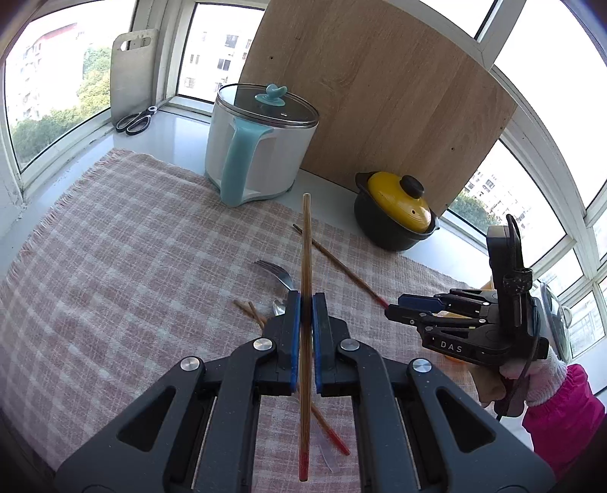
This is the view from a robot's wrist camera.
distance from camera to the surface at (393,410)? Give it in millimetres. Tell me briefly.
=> The camera is 47 mm from the surface at (393,410).
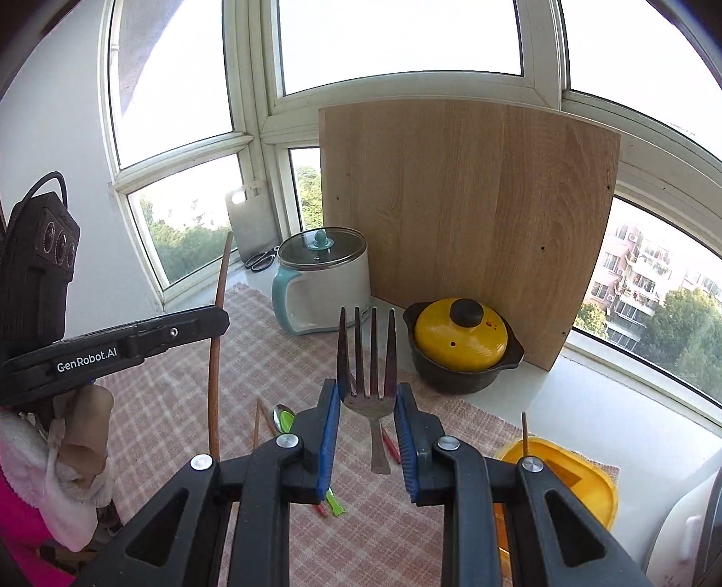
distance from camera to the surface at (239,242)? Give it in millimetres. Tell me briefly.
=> The camera is 793 mm from the surface at (239,242).
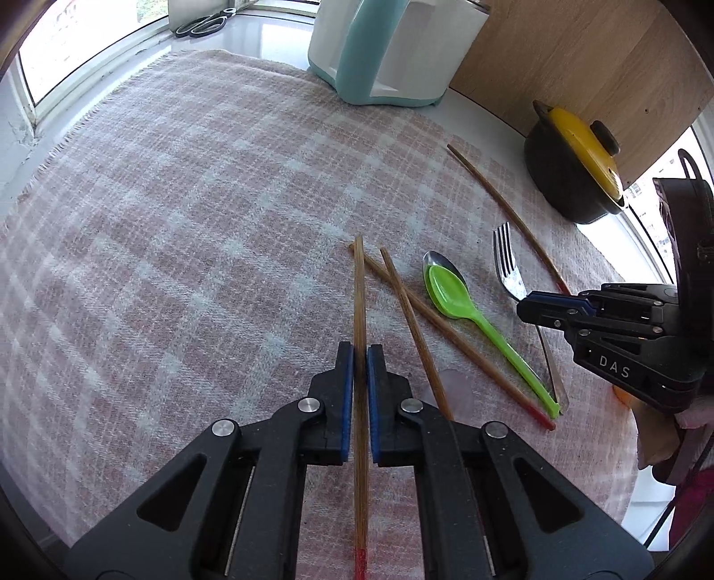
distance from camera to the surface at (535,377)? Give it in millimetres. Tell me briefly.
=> The camera is 176 mm from the surface at (535,377).
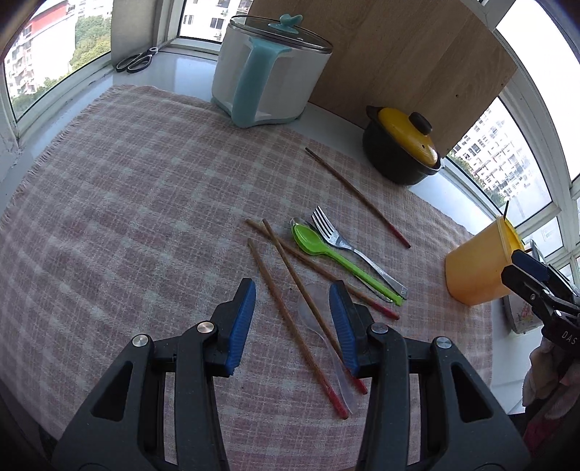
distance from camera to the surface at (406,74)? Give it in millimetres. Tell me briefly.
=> The camera is 329 mm from the surface at (406,74).
